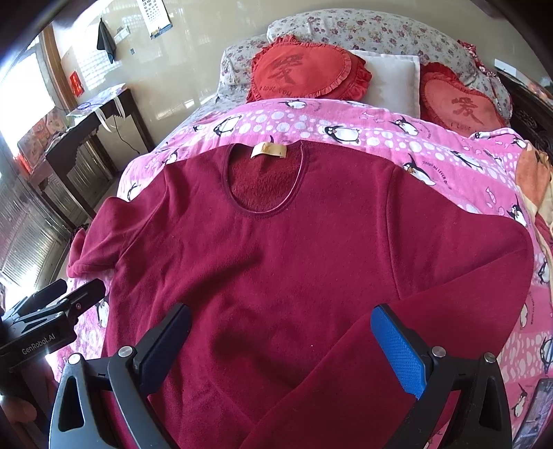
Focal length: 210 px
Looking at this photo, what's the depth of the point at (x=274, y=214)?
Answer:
Looks like 9.3 in.
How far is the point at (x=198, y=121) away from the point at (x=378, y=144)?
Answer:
Estimated: 20.8 in.
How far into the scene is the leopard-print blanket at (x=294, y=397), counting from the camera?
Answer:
The camera can't see the leopard-print blanket from here.
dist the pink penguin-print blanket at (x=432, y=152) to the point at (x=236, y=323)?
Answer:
~12.4 in
